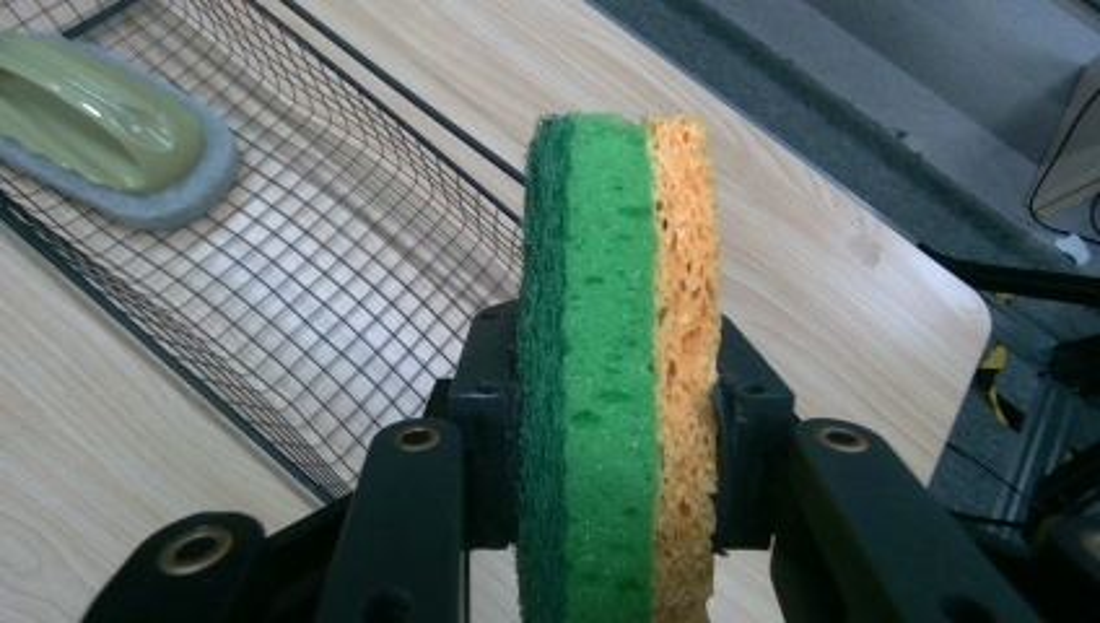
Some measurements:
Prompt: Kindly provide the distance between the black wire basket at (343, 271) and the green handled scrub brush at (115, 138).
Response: 12.5 centimeters.

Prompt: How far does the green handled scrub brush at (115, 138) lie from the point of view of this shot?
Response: 27.9 centimeters.

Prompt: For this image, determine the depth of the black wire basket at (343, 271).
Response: 31.6 centimeters.

